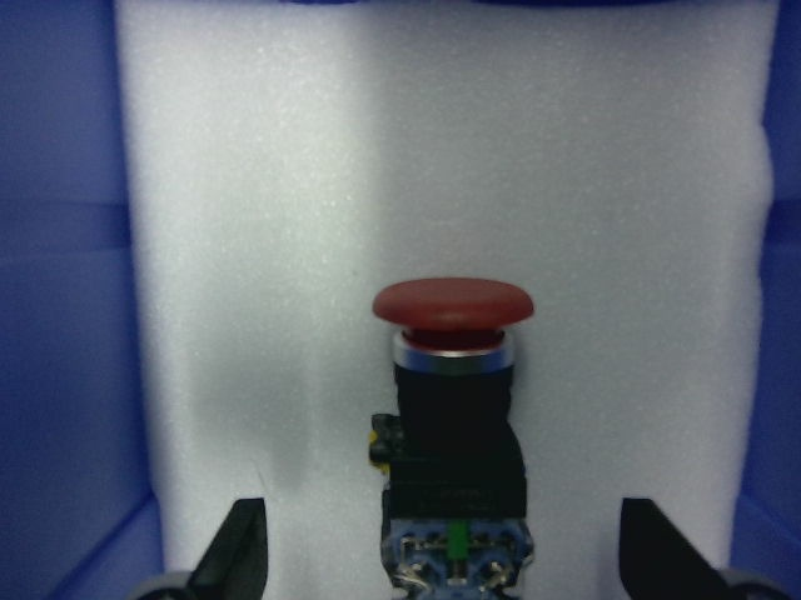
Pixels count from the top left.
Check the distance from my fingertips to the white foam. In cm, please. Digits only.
10.3

